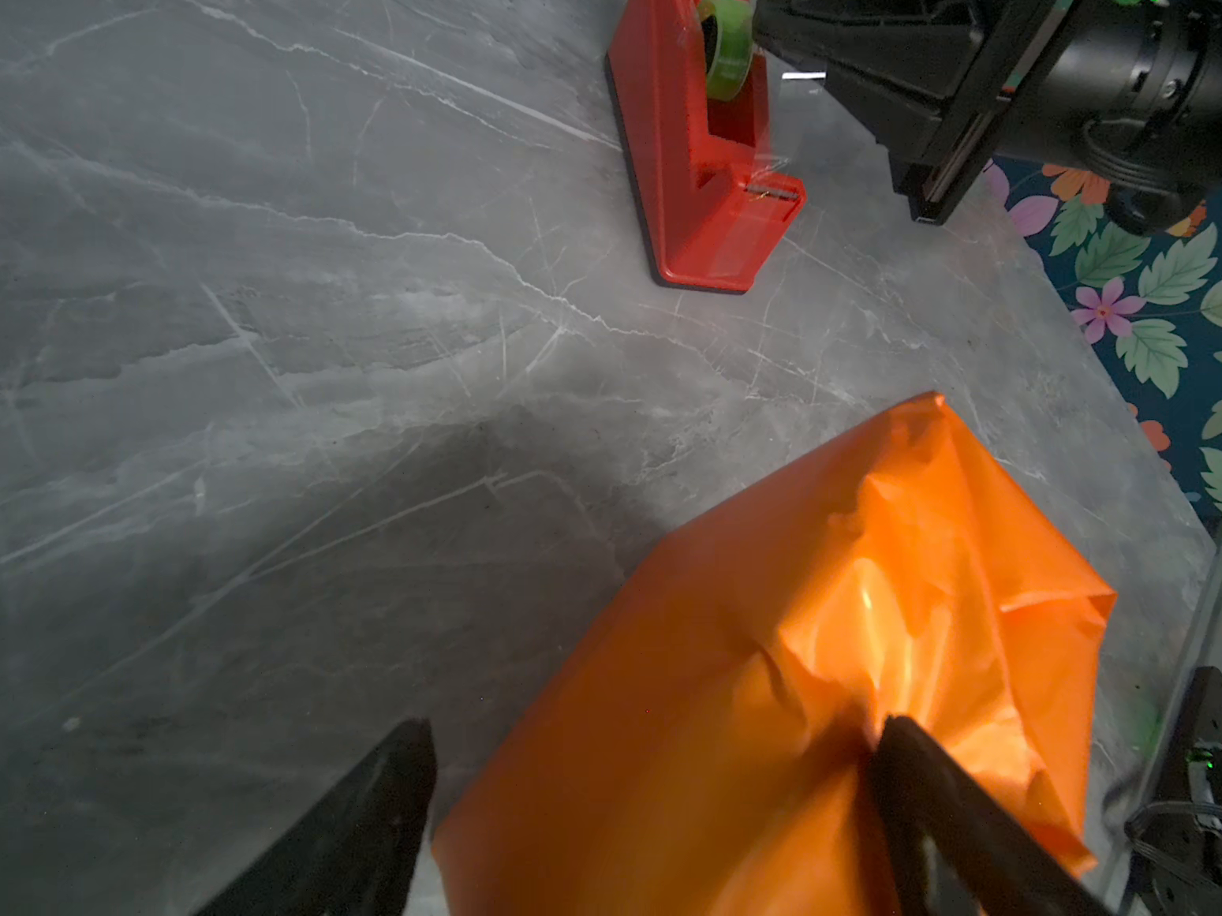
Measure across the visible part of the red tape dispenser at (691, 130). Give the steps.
Physical size ≈ 7.3 cm
Endpoints: (626, 147), (767, 112)
Size in pixels = √((767 − 626)² + (147 − 112)²) = 145 px
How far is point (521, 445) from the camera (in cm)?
21.1
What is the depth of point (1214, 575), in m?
0.51
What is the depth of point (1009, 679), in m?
0.10
